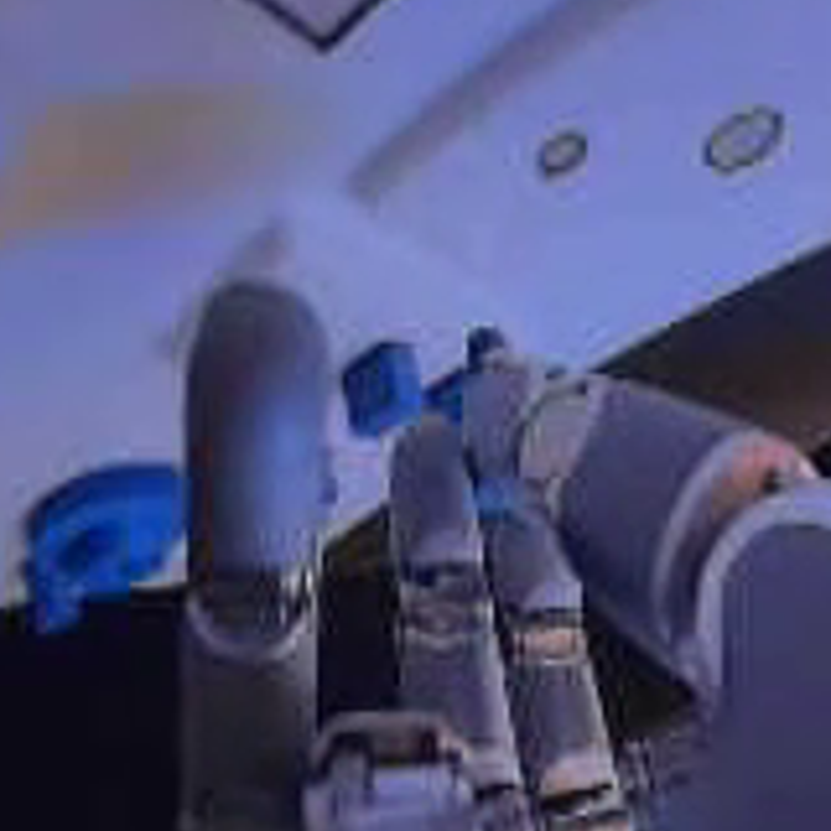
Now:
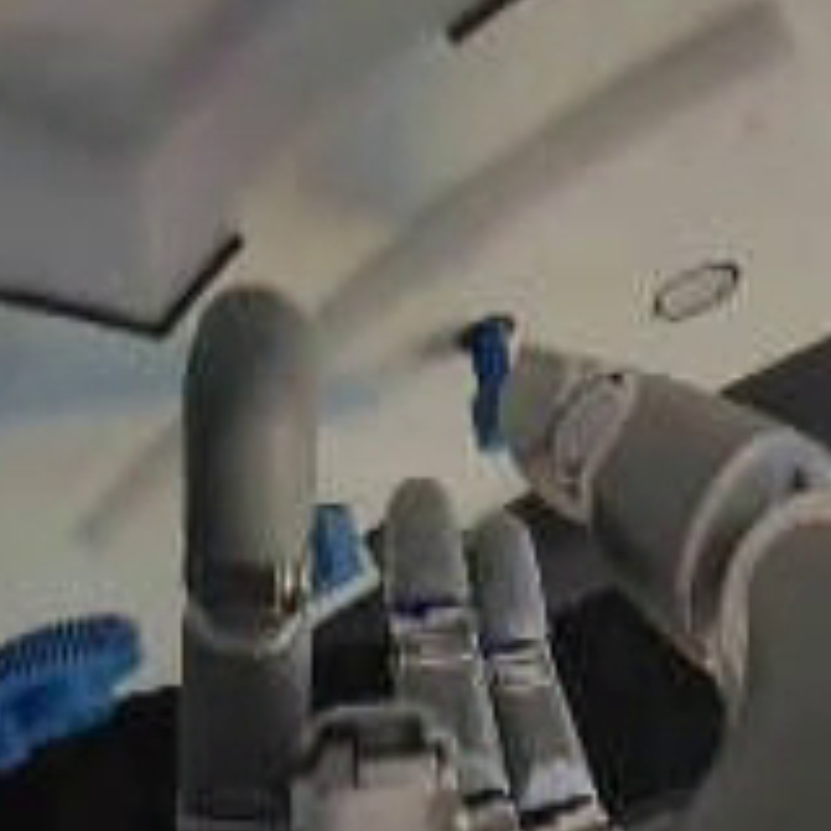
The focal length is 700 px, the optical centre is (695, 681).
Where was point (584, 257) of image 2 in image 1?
[653, 88]
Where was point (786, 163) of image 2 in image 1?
[826, 23]
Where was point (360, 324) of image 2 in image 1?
[461, 125]
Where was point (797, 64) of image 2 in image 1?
out of view
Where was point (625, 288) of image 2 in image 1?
[686, 125]
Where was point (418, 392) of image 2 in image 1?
[493, 218]
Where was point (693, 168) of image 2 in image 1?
[750, 12]
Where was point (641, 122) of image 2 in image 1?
out of view
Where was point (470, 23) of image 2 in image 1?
out of view
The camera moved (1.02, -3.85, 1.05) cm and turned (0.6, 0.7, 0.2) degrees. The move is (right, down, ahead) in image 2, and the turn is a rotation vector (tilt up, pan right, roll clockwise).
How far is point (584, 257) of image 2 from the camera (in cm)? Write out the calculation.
Same point in image 1: (653, 88)
Lens distortion: too large to triangulate
Estimated depth ≈ 12.6 cm
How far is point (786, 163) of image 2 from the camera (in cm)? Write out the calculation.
Same point in image 1: (826, 23)
Lens distortion: too large to triangulate
Estimated depth ≈ 12.7 cm
